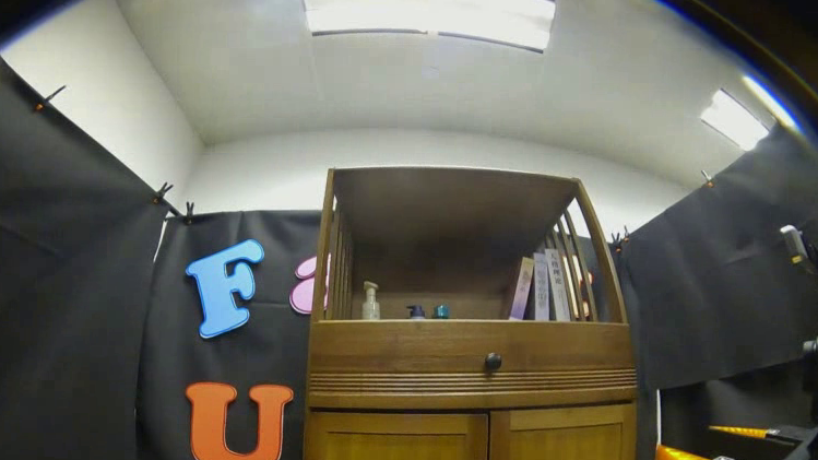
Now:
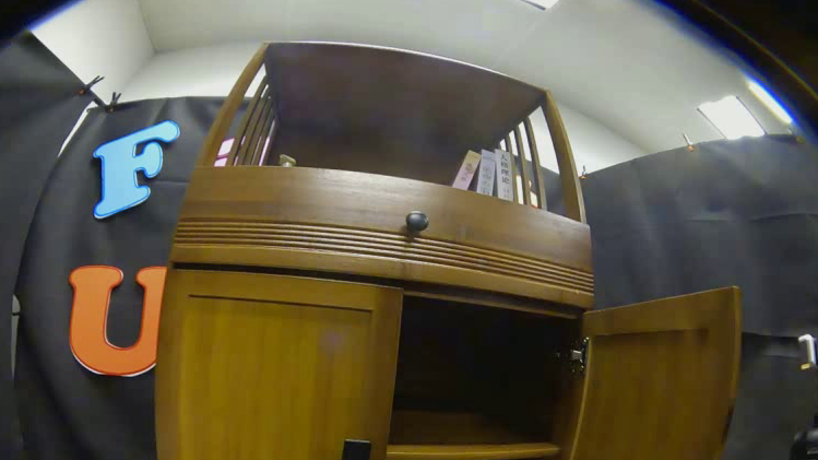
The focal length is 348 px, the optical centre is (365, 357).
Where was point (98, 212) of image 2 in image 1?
[204, 332]
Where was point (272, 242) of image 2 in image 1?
[387, 389]
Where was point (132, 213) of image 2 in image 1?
[236, 334]
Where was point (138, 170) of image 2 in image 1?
[233, 292]
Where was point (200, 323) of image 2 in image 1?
[338, 452]
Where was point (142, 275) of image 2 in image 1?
[254, 393]
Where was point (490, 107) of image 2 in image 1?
[534, 211]
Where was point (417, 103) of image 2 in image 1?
[470, 220]
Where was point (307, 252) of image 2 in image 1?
[414, 396]
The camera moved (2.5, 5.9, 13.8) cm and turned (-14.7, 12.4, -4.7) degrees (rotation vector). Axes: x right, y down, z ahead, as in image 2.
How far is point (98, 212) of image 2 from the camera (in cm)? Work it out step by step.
In image 1: (204, 332)
Lens distortion: too large to triangulate
Depth ≈ 58.7 cm
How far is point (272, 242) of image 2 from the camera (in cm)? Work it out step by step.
In image 1: (387, 389)
Lens distortion: too large to triangulate
Depth ≈ 34.2 cm
